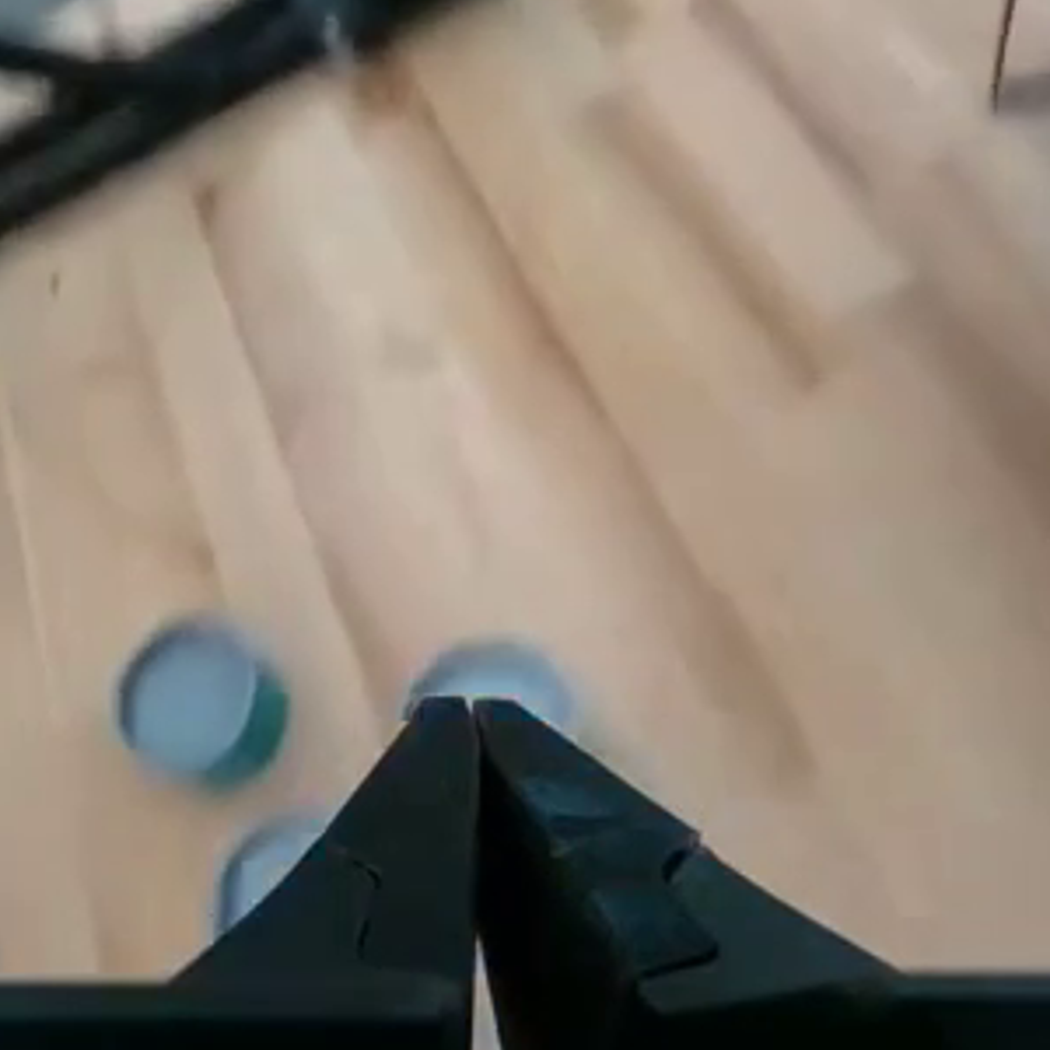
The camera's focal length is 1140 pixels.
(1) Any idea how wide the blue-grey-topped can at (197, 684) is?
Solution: 72 mm
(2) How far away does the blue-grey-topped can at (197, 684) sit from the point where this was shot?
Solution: 457 mm
